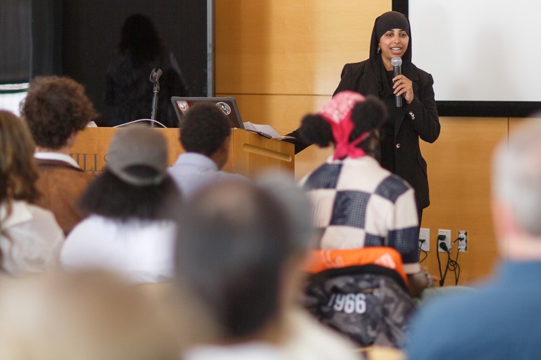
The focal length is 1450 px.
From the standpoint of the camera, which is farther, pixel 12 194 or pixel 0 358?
pixel 12 194

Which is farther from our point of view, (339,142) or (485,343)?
(339,142)

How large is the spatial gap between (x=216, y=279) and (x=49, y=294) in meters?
0.22

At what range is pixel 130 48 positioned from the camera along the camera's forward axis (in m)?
9.37

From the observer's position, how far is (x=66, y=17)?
9.59 meters

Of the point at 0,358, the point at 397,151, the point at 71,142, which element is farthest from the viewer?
the point at 397,151

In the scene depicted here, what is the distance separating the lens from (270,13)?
32.3 ft

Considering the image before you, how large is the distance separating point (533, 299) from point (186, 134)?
117 inches

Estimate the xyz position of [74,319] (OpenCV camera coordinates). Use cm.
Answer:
(-20, 14, 145)

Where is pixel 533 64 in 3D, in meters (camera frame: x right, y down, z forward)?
(1.60, -0.70, 8.80)

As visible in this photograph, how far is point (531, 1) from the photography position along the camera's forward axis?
8.78 meters

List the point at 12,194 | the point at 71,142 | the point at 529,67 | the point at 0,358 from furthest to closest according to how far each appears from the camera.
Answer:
the point at 529,67 → the point at 71,142 → the point at 12,194 → the point at 0,358

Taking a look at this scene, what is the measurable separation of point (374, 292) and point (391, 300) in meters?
0.06

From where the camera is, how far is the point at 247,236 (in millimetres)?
1638

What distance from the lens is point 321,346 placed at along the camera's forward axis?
187 centimetres

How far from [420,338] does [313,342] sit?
530 millimetres

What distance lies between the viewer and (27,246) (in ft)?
12.4

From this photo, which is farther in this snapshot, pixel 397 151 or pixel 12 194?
pixel 397 151

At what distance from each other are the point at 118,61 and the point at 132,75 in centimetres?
24

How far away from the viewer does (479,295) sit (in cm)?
224

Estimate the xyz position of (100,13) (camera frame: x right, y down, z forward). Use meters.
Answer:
(-1.12, -1.09, 9.51)

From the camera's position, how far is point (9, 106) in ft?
30.8

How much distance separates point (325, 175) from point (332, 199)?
0.12 meters
